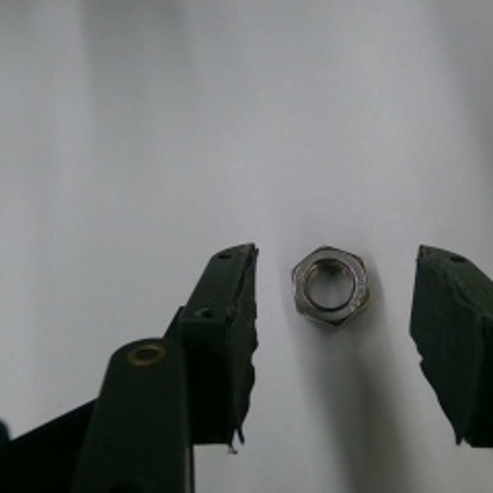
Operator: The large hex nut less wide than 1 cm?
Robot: No.
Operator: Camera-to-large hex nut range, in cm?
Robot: 13.4 cm.
